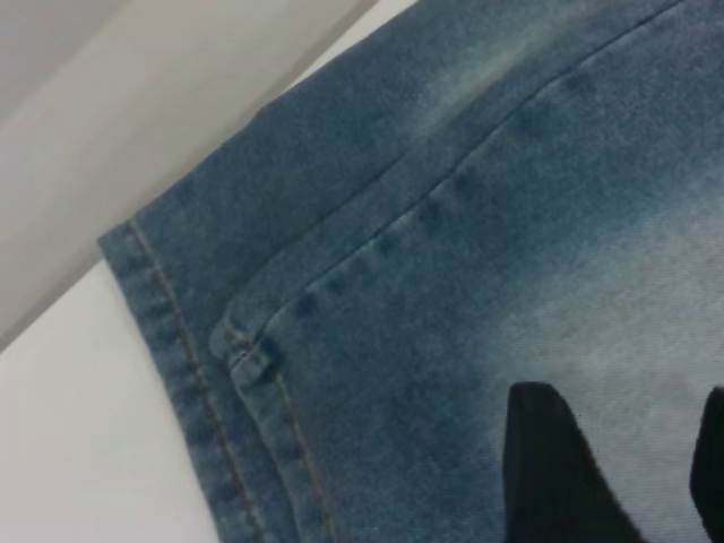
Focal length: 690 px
Range to the leg near column 430, row 284? Give it in cm. Roughly is fine.
That's 25 cm.
Pixel column 301, row 404 is how far from the camera? Give it in cm. Roughly is fine.
Its depth is about 25 cm.
Let me check the distance from pixel column 520, row 167 to the leg near column 430, row 284. Give it in cm. Roughly is fine.
~5 cm
